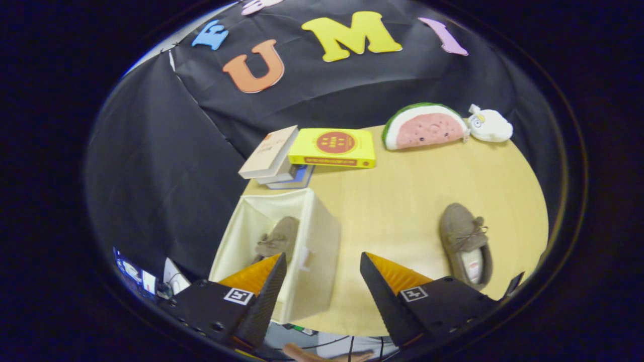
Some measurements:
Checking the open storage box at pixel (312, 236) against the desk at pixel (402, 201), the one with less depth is the open storage box.
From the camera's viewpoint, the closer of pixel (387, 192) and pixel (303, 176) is pixel (387, 192).
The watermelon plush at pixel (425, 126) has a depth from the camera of 391mm.
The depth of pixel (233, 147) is 911mm.
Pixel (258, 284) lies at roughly 84mm from the camera.
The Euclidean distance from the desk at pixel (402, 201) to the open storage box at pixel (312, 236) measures 249mm.
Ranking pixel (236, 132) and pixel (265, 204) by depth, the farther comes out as pixel (236, 132).
